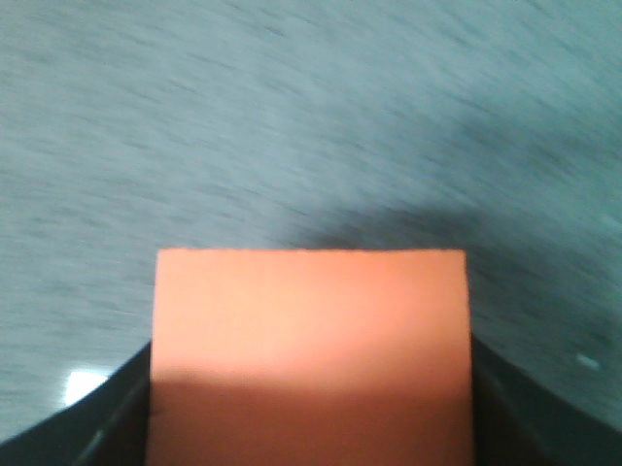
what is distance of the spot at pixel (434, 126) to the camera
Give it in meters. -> I'd estimate 0.196 m.
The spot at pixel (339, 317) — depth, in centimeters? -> 8.5 cm or so.
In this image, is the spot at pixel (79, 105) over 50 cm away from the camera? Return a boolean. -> false
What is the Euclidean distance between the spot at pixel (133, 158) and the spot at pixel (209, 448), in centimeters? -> The distance is about 16.3 cm.
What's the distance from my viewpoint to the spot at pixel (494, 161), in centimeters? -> Maybe 19.1 cm.
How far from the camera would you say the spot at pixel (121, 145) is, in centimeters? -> About 20.7 cm.
